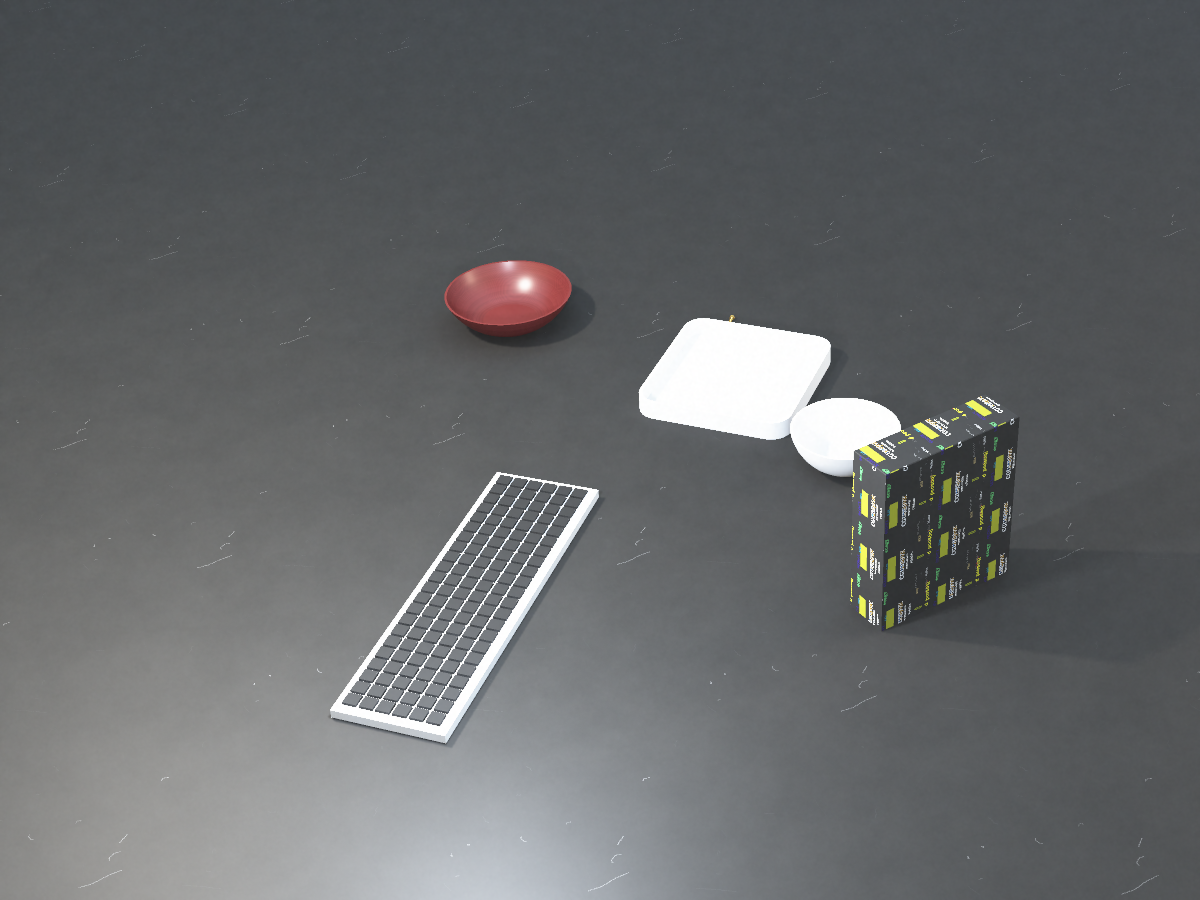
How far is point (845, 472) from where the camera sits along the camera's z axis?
2.252 meters

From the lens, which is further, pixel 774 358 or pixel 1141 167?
pixel 1141 167

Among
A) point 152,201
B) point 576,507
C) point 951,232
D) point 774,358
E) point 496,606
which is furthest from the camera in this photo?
point 152,201

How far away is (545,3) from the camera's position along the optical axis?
139.22 inches

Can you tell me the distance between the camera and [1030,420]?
92.88 inches

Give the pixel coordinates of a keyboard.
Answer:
(465, 608)

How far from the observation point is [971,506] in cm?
203.6

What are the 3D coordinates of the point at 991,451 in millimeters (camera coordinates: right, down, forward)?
(406, 2, 2010)

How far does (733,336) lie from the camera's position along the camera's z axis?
100.33 inches

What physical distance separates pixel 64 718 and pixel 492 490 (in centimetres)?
55.3

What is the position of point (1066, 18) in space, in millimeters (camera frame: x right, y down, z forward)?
(803, -743, 3340)

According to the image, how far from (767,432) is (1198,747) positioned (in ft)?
2.219

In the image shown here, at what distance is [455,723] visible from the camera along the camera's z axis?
196.9cm

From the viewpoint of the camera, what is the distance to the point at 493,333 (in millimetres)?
2554

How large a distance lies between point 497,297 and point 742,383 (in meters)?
0.399

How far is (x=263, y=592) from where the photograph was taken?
7.132 feet

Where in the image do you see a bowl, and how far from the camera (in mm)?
[839, 432], 2340 mm

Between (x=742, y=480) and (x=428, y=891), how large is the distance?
27.67 inches

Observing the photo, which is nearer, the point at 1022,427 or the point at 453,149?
the point at 1022,427
